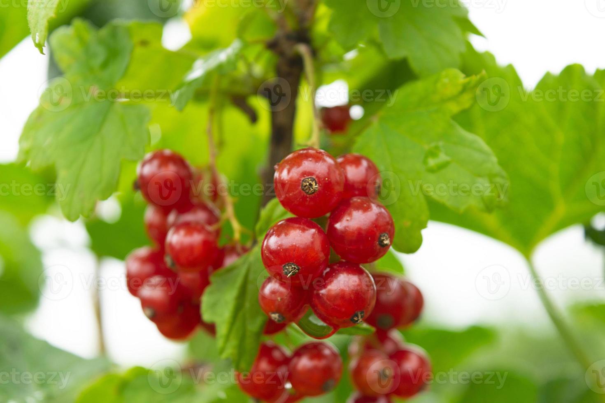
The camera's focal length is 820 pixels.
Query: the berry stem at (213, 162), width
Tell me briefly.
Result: Something like 0.1 centimetres.
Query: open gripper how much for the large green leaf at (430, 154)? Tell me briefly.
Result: I'd say 2.7 centimetres.
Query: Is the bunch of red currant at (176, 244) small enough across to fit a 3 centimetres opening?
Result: Yep
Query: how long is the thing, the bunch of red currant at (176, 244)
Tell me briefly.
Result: I'd say 3.1 centimetres.
